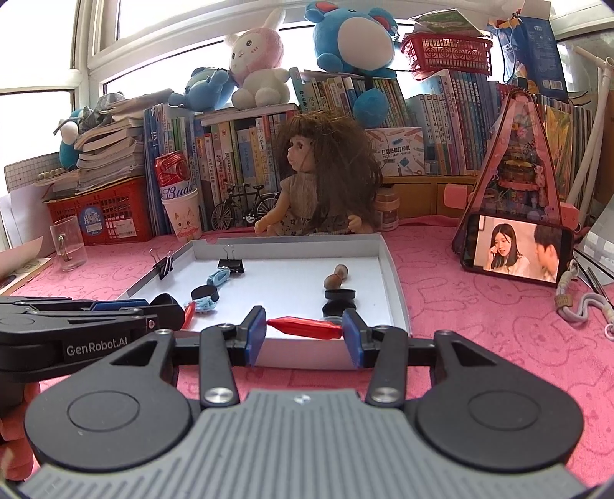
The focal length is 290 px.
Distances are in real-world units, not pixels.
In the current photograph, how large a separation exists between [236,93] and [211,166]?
178 mm

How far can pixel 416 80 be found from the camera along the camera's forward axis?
1.808 feet

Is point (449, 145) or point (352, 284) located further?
point (449, 145)

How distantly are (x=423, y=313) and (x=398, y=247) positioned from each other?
0.185m

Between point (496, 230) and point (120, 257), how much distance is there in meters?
0.664

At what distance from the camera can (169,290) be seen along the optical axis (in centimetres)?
35.3

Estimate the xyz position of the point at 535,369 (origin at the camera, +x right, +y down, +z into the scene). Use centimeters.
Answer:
(19.8, 10.6, 16.7)

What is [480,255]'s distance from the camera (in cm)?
33.1

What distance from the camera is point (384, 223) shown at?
50.2 centimetres

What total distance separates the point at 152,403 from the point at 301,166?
0.448m

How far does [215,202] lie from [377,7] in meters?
0.644

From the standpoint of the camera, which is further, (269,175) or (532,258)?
(269,175)

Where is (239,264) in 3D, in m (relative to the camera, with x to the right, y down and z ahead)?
(-0.088, 0.027, 0.383)

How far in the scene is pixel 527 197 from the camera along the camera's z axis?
0.306 m

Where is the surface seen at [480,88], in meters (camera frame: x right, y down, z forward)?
(0.387, -0.342, 0.470)

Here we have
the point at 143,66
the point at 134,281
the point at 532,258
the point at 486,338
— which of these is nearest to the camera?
the point at 486,338

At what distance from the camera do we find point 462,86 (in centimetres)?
47.4

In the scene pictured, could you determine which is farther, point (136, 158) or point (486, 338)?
point (136, 158)

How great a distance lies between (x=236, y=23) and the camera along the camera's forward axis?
1.960ft

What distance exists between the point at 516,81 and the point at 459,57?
0.489 ft

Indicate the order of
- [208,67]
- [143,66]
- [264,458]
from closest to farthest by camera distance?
1. [264,458]
2. [208,67]
3. [143,66]

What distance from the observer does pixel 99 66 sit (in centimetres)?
65.5

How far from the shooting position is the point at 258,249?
433 mm
